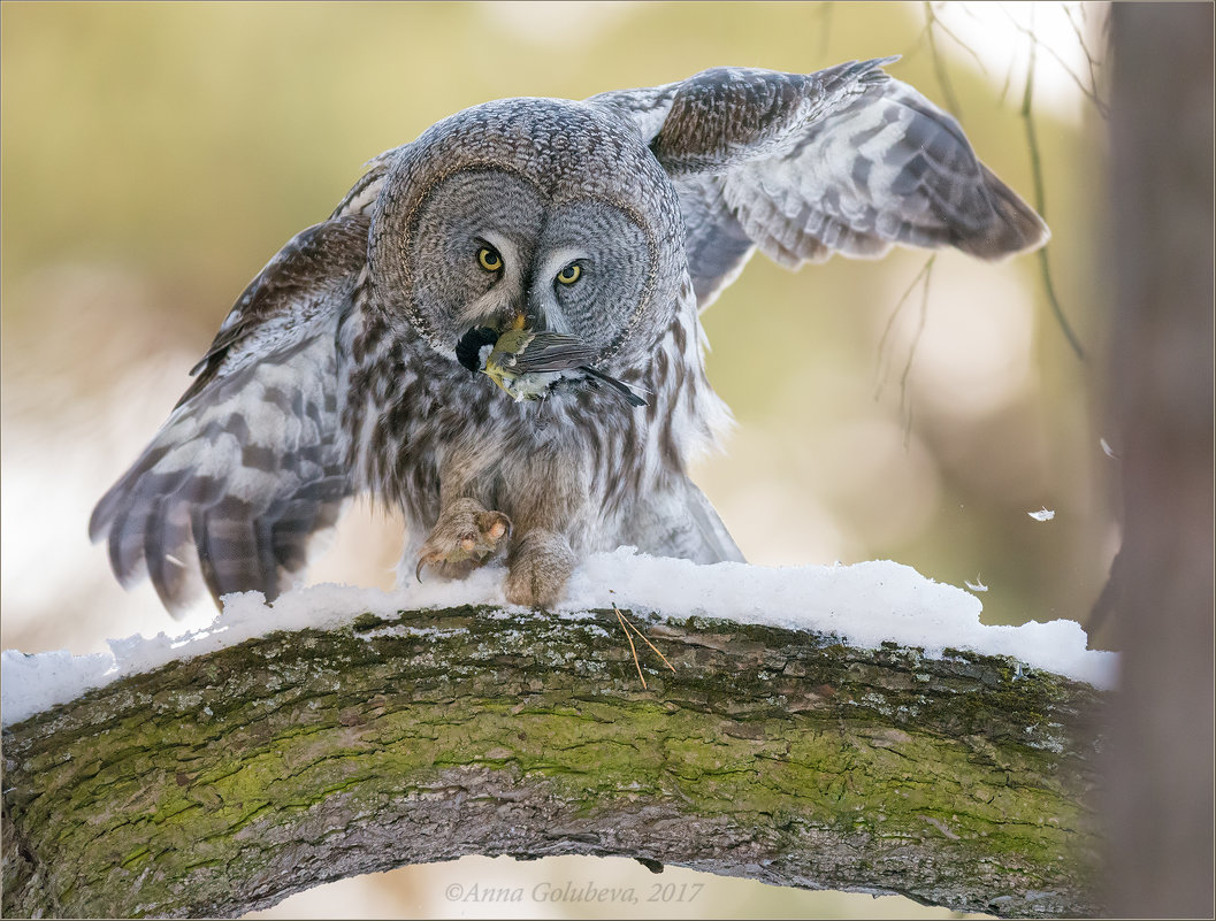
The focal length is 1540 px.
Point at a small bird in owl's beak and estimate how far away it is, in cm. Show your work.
Position in the image: (534, 363)
Edge pixels: (456, 344), (643, 400)
Apparent span = sqrt((643 - 456)^2 + (400 - 344)^2) = 195 px
Real span: about 12.0 cm
Distance = focal length * real span / apparent span = 1540 * 12.0 / 195 = 94.8 cm
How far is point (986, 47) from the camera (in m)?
0.917
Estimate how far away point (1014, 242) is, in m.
1.132
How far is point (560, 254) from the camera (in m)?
0.948
